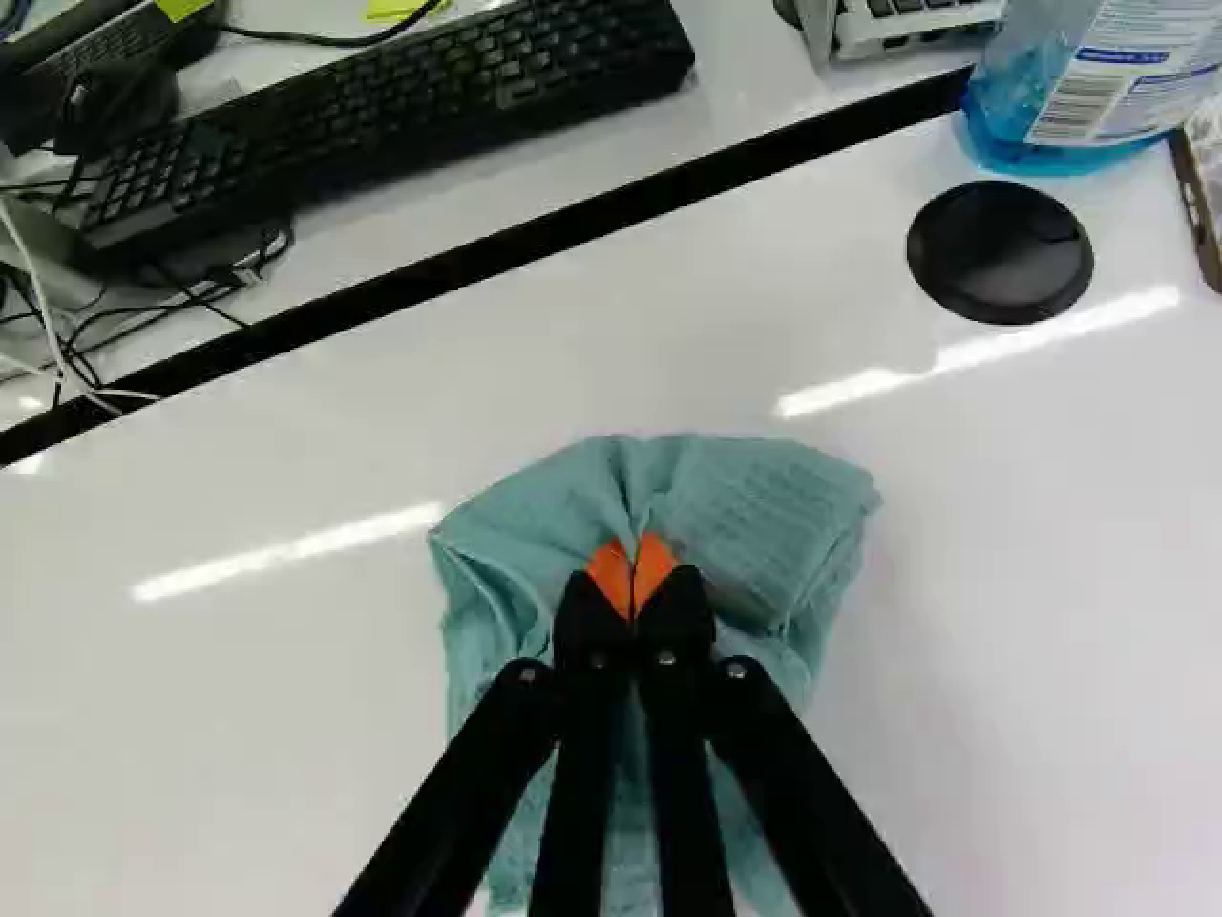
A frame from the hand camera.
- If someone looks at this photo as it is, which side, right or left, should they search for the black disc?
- right
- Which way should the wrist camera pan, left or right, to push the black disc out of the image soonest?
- left
